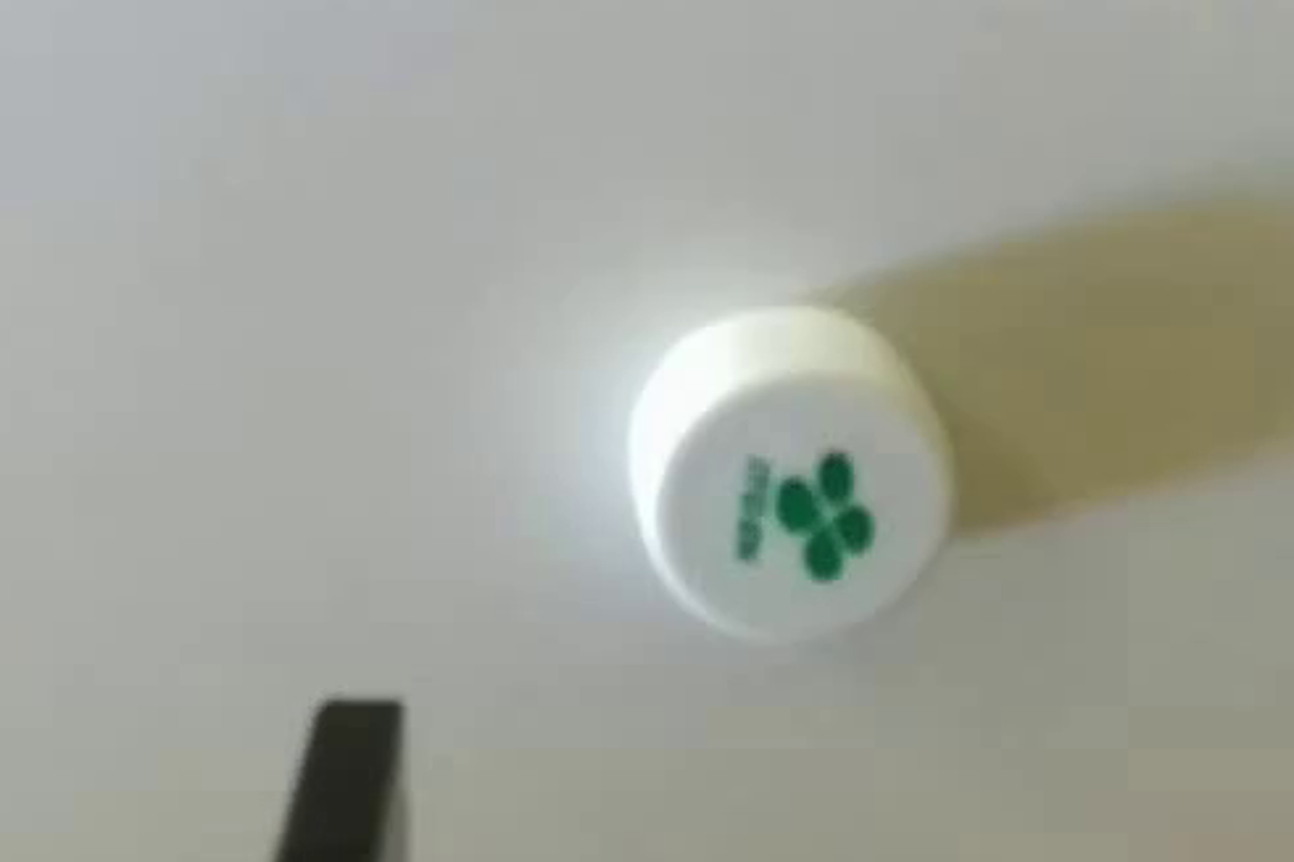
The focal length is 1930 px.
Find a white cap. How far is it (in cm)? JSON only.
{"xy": [789, 444], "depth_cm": 18.3}
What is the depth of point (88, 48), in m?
0.179
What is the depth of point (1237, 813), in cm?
21.2
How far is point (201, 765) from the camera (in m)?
0.215
